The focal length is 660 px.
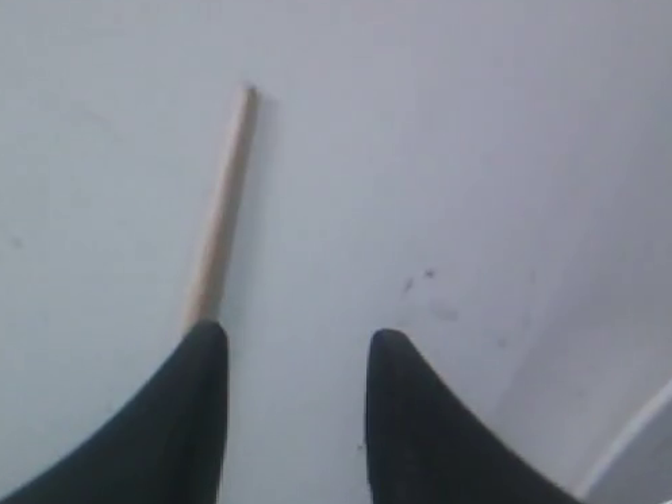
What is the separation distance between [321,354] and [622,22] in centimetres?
15.4

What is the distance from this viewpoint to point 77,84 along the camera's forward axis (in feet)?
0.681

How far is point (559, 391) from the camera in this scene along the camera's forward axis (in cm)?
22.1

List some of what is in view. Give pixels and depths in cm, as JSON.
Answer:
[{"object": "chopstick", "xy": [221, 202], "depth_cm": 21.1}]

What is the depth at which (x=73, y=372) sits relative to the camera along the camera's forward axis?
0.202m

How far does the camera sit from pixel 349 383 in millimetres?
212

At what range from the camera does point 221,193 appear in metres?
0.211

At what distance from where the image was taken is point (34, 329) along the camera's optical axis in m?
0.201

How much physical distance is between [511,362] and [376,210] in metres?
0.066

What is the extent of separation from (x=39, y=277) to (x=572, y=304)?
17.0 centimetres

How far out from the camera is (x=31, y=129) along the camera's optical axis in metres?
0.205

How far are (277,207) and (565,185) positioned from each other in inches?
3.80

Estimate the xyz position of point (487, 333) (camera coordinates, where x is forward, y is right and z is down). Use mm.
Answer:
(220, 49, 26)

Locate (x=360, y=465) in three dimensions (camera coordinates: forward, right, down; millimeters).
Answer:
(211, 7, 66)

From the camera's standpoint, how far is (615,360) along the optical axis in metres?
0.225
